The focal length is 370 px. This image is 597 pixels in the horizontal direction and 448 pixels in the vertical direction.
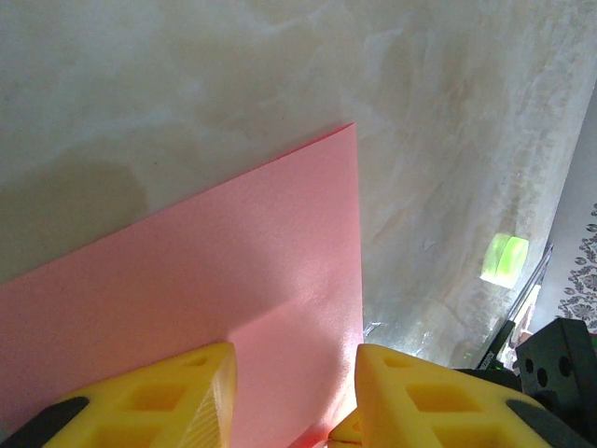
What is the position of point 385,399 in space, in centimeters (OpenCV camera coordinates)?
(1.8, 3.2, 6.9)

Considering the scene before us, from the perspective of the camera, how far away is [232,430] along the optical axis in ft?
0.346

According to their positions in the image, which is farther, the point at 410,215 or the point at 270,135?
the point at 410,215

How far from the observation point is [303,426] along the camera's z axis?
0.444 feet

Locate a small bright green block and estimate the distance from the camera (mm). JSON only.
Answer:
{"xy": [506, 260], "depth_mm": 319}

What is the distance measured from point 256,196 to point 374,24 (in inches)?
2.33

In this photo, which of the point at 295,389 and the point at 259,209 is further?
the point at 295,389

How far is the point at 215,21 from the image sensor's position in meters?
0.066

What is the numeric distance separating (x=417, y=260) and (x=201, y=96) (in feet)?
0.446

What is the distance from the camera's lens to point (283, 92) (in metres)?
0.083

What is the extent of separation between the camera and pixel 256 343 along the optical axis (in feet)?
0.334

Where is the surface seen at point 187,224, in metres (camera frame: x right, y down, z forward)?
(-0.021, -0.001, 0.075)

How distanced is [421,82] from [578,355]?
10.8cm

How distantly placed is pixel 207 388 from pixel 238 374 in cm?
3.1

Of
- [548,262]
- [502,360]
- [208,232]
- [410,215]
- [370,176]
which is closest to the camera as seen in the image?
[208,232]

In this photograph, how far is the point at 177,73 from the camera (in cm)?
6.4

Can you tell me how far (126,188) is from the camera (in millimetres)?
63

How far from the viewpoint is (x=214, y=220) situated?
0.260ft
